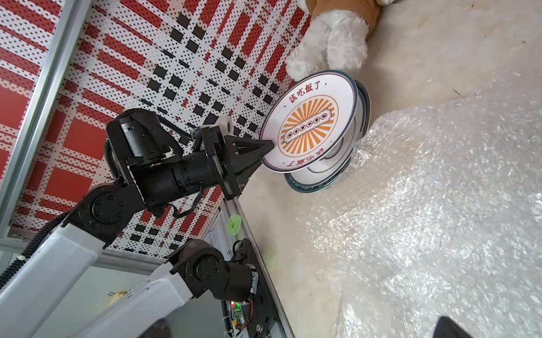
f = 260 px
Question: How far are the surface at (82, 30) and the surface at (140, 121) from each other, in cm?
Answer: 29.7

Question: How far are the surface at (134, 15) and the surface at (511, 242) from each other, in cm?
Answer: 68.6

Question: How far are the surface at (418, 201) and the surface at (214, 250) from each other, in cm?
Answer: 32.0

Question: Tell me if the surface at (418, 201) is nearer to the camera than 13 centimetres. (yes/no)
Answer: No

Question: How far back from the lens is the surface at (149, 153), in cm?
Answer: 39.0

